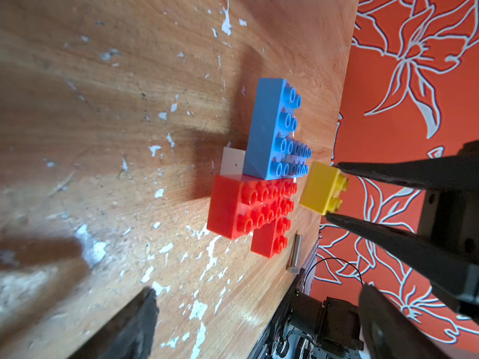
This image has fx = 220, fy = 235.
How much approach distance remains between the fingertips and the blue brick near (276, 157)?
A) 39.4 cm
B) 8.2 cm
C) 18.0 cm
B
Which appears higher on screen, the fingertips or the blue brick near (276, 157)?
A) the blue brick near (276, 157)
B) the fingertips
A
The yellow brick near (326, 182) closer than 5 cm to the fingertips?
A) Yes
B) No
B
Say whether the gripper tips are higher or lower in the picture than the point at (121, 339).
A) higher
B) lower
A
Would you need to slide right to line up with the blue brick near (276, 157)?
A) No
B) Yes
B
